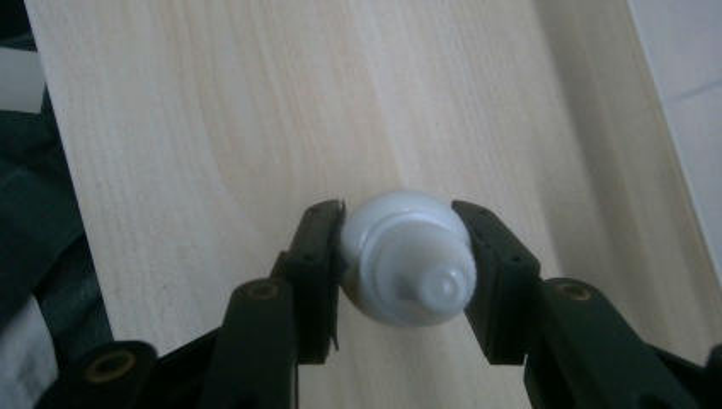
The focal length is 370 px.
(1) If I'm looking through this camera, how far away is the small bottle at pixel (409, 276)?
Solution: 7.2 cm.
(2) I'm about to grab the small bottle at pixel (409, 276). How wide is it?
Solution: 2.7 cm.
